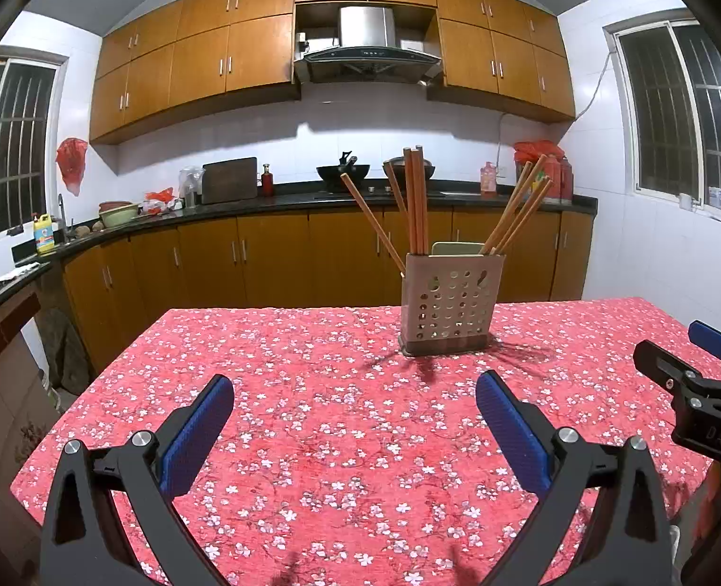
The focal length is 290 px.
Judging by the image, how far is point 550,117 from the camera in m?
1.602

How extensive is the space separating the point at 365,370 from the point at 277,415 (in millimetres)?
128

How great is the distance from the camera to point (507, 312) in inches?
19.86

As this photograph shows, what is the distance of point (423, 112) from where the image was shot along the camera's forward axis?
5.739ft

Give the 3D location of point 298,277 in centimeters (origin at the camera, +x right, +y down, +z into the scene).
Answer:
(-32.7, -8.0, 152.1)

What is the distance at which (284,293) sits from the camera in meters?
1.547

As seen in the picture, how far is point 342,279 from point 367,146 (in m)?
0.971

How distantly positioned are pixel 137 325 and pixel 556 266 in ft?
8.929

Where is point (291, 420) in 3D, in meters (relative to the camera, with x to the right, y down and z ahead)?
(-0.071, 0.133, 0.278)

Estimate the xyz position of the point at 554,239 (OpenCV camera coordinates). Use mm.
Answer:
(1250, -344, 1557)

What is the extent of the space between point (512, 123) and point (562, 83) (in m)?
0.588

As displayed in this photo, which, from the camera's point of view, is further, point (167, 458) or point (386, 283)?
point (386, 283)

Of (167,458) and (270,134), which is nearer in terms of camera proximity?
(167,458)

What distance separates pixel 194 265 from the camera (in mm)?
1438

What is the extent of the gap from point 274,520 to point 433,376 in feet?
0.813

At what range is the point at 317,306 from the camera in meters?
1.586

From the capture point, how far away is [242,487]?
19.4cm

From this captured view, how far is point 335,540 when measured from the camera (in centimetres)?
15.6

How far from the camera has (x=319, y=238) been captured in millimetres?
1453

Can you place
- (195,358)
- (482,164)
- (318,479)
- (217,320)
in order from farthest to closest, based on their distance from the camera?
(482,164)
(217,320)
(195,358)
(318,479)

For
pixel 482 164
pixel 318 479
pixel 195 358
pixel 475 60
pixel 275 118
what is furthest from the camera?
pixel 482 164

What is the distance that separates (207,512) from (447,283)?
13.99 inches

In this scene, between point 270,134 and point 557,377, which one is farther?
point 270,134
